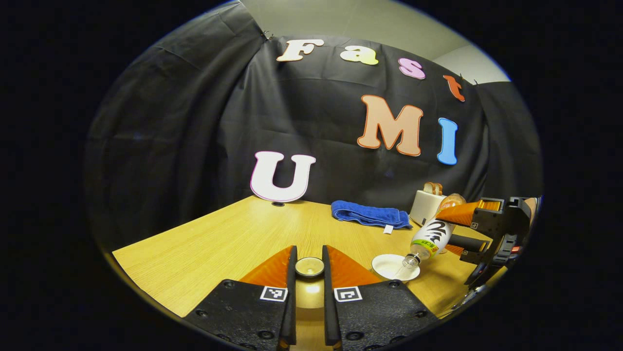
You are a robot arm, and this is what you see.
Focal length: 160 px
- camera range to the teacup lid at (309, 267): 11.4 cm
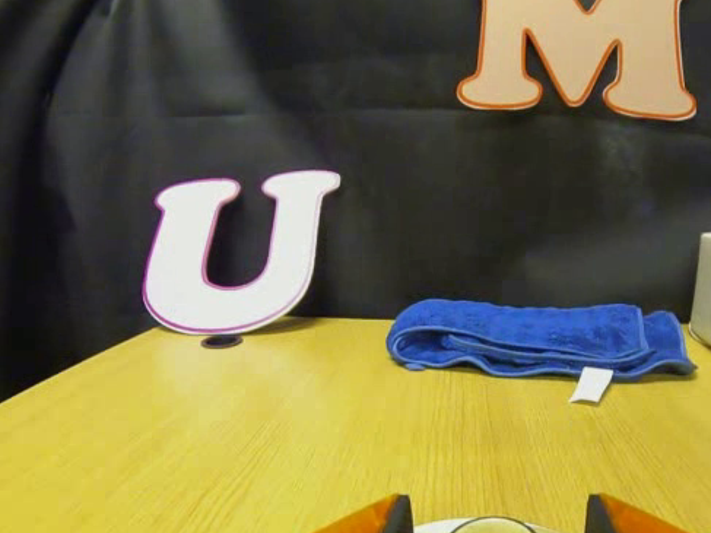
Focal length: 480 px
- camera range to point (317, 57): 66.4 cm
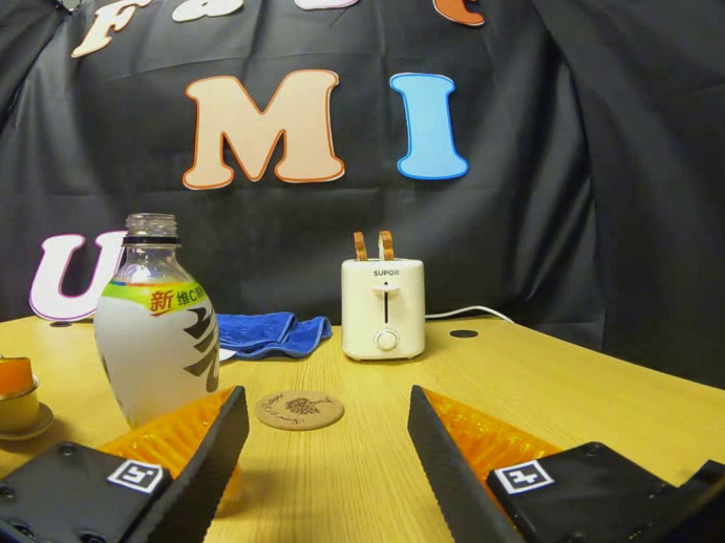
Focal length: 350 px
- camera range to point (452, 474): 8.6 cm
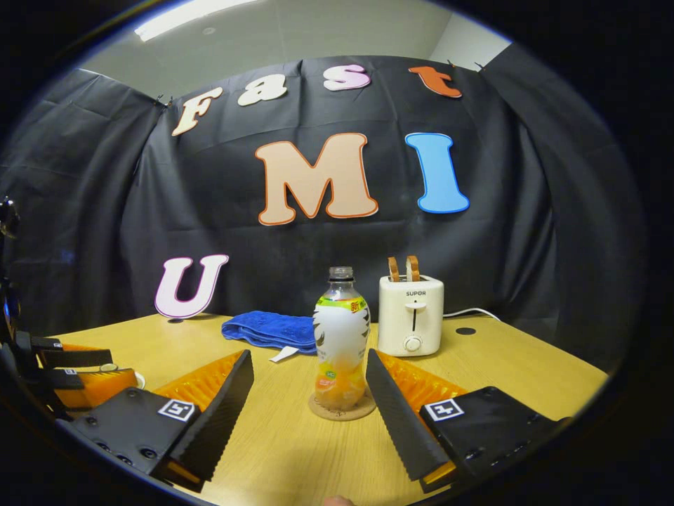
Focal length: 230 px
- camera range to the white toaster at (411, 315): 37.7 cm
